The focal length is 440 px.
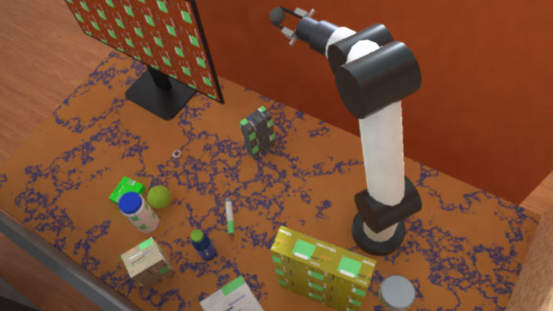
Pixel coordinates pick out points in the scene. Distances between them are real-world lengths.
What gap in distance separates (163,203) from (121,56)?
2.187 ft

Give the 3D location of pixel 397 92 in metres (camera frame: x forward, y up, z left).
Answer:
(0.775, 0.109, -0.208)

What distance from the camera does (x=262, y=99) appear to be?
1.453 metres

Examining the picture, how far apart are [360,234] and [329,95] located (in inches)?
28.24

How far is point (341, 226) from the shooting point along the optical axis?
120.9cm

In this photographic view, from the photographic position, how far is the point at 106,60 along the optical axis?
160.1 centimetres

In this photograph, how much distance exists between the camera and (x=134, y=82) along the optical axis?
1522mm

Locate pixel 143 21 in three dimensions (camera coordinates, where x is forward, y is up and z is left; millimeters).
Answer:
(1169, 357, 354)

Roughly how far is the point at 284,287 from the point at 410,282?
30.6 centimetres

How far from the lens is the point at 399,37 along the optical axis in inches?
51.85

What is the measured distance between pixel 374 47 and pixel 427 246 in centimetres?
56.8

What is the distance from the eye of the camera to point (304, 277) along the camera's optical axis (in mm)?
957

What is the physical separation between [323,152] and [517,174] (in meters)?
0.687

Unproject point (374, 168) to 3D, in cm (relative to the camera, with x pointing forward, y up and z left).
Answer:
(91.2, -2.6, -20.0)

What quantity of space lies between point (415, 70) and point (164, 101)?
930mm

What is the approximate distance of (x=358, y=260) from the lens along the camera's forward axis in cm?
85.8

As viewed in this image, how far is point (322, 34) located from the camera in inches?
39.66

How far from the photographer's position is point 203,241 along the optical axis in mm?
1092
